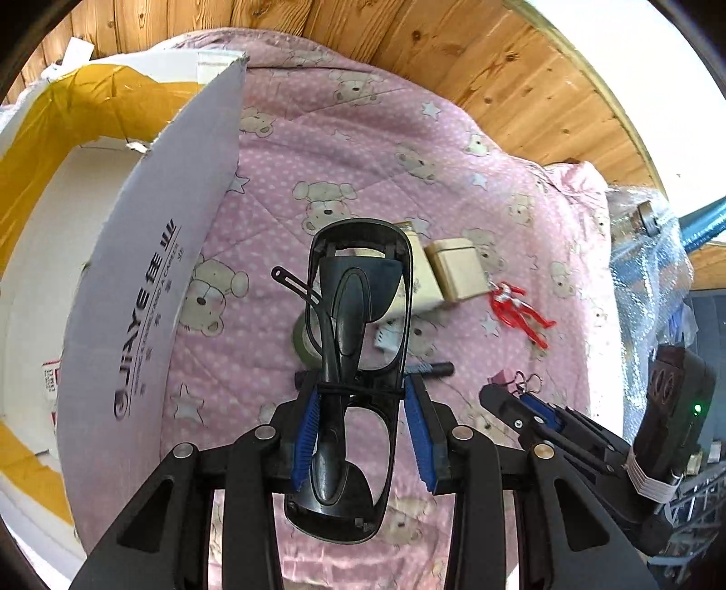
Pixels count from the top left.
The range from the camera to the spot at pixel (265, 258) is 20.6 cm.
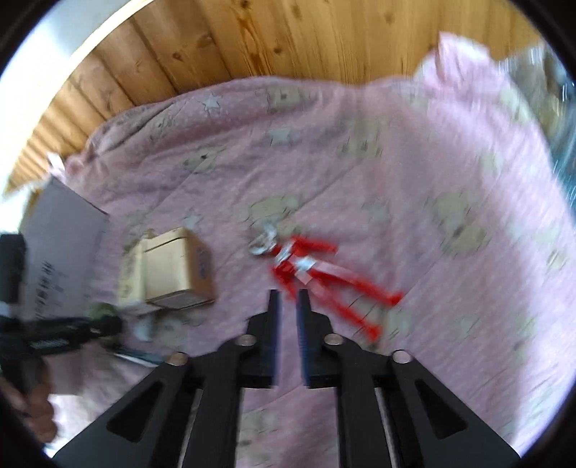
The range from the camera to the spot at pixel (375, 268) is 15.5 cm.
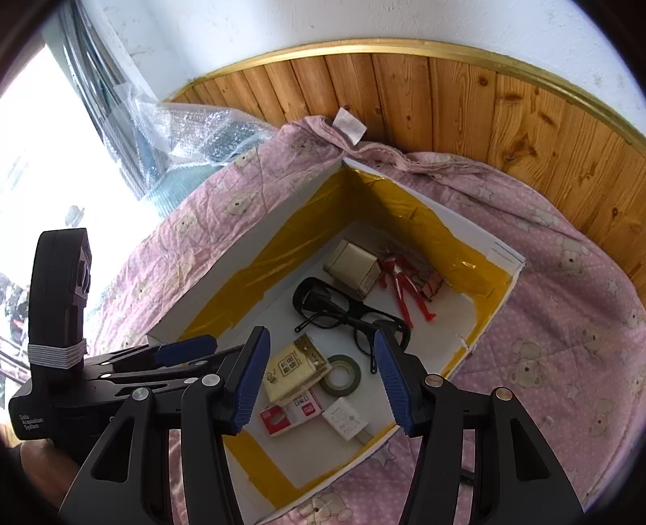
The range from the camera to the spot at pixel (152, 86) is 53.0 cm.
